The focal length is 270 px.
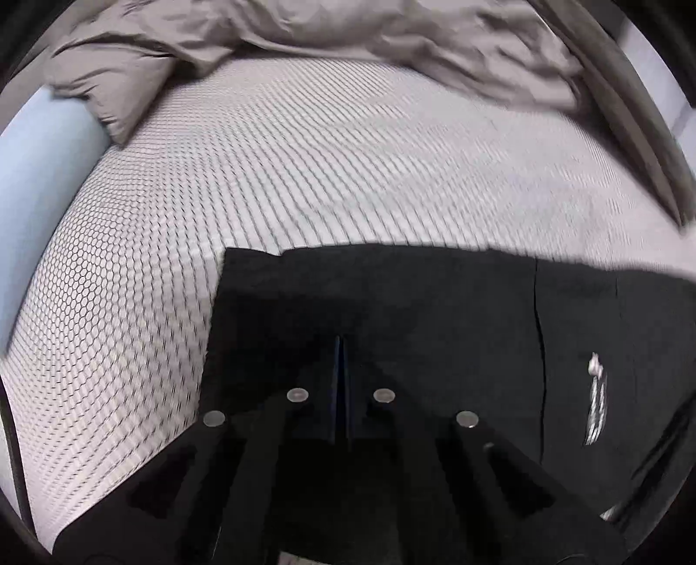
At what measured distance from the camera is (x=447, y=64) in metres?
0.242

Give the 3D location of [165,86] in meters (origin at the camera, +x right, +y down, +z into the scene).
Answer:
(-0.290, -0.323, 0.280)

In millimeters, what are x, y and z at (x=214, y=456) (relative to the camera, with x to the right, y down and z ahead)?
(-33, 45, 53)

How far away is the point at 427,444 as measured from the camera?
6.0 centimetres

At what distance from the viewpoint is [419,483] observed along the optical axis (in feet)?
0.155

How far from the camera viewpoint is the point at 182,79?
0.932 ft

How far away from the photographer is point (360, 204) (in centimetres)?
16.7

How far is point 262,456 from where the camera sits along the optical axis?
0.182ft

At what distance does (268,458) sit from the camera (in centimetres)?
5.5

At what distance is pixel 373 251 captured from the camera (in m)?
0.151

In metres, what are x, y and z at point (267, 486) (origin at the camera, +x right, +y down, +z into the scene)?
(-0.017, 0.045, 0.046)

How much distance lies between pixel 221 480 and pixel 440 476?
2.09 inches

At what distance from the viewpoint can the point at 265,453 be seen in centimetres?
5.7
